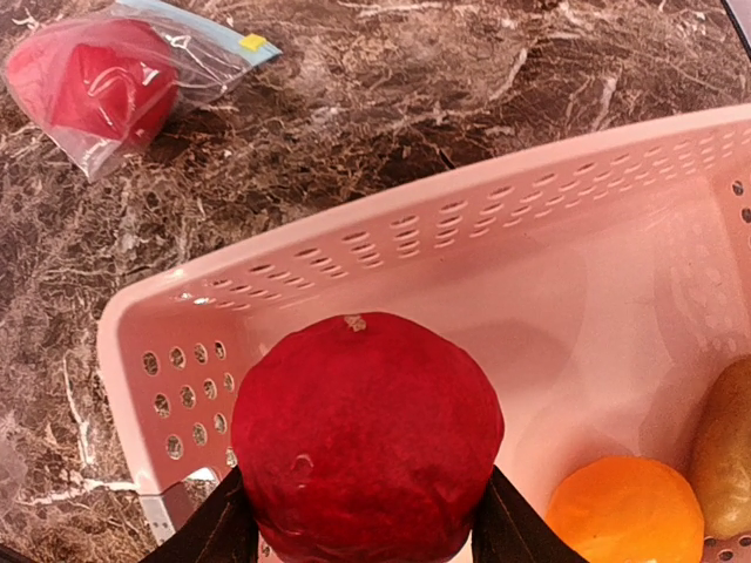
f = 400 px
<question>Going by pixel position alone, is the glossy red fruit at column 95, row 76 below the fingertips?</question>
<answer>No.</answer>
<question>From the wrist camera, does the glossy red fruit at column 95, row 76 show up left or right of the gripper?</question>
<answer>Left.</answer>
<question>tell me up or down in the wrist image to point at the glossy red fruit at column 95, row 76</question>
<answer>Up.</answer>
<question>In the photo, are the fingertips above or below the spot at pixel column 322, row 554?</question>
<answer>Above.</answer>
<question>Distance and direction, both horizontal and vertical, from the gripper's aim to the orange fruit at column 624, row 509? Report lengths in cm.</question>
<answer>Right 9.8 centimetres; down 3.9 centimetres.</answer>
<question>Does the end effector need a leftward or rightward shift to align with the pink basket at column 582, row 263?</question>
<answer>Right.</answer>
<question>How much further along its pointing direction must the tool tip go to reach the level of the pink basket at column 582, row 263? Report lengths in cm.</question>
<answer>9.5 centimetres.</answer>
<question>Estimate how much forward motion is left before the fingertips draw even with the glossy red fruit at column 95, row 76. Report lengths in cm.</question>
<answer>10.1 centimetres.</answer>
